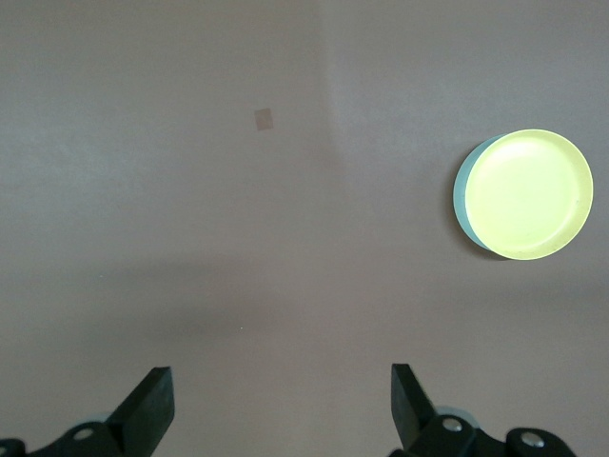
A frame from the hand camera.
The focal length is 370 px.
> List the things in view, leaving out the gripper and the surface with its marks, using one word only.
Dishware
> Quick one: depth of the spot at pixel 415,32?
52.3 centimetres
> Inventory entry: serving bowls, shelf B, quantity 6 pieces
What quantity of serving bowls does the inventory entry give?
6 pieces
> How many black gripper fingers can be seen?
Two fingers
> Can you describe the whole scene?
The camera looks down on a plain greyish surface with a small faint square mark on it. A round yellow dish with light blue showing beneath its left edge sits on the right side. Two black gripper fingers reach in from the bottom of the view.
